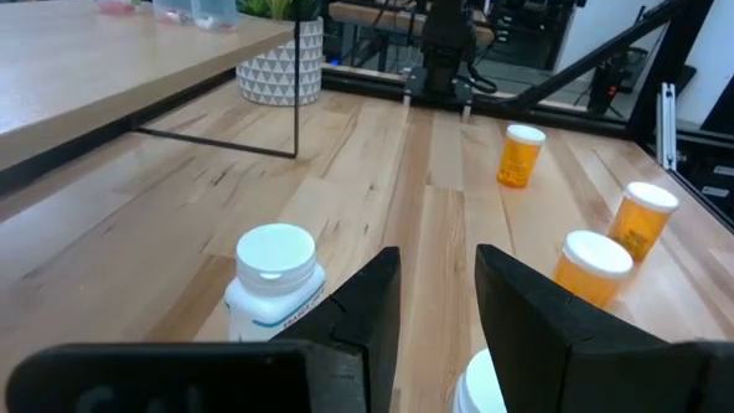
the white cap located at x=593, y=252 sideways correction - 11.9 cm right.
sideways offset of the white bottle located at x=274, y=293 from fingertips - 7.2 cm left.
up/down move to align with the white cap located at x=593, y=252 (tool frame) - 7.3 cm down.
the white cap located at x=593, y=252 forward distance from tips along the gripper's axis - 14.4 cm.
